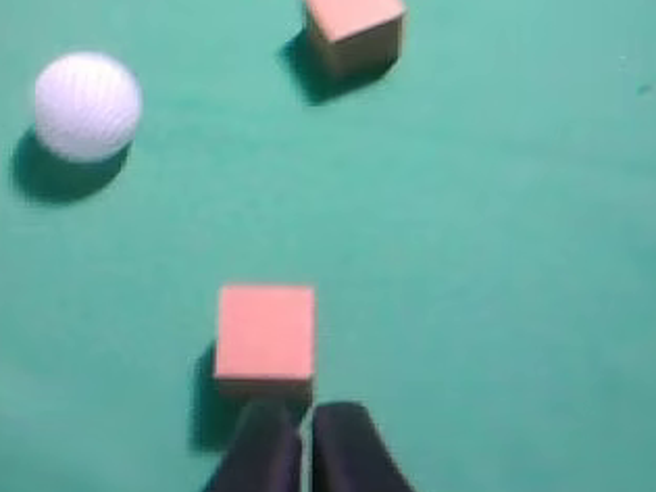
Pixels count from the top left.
1. Can the hand, opened 1.8cm, get around the white dimpled ball at x=86, y=92? Answer yes or no.
no
